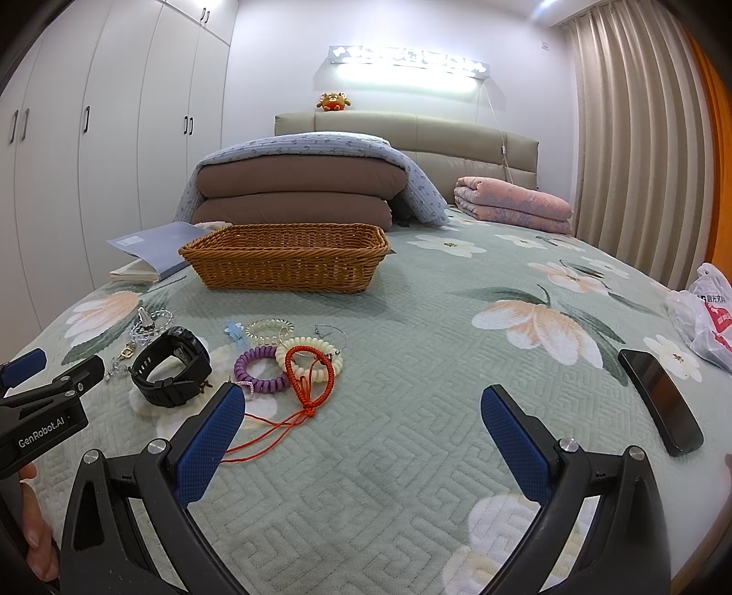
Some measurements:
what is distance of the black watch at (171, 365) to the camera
8.2 inches.
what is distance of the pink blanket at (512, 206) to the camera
47.1 inches.
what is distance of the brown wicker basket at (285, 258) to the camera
12.5 inches.
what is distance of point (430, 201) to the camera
31.2 inches.
